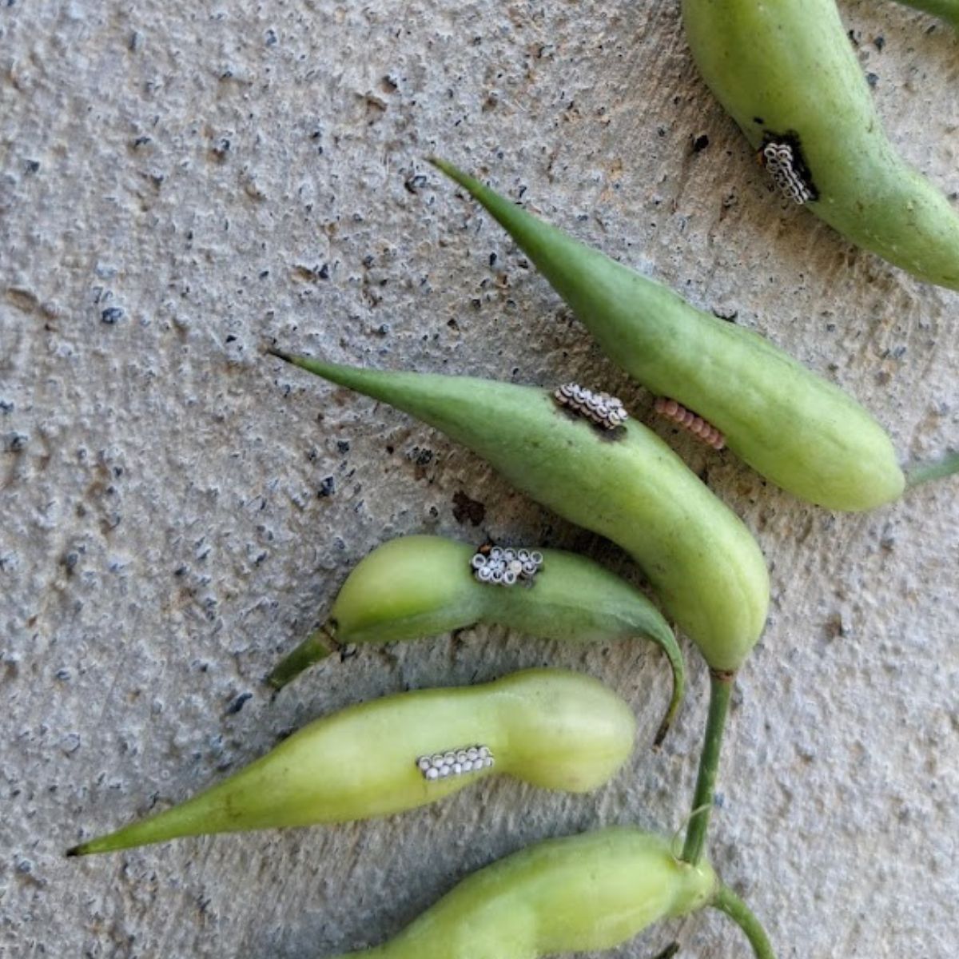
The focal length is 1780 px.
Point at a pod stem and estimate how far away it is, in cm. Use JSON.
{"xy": [709, 767], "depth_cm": 13.5}
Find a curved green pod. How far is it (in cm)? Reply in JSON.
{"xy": [393, 746], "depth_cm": 12.8}
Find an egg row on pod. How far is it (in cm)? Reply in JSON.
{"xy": [455, 762], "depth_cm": 12.9}
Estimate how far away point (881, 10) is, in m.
0.144
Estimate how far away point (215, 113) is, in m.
0.134
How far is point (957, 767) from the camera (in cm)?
14.6
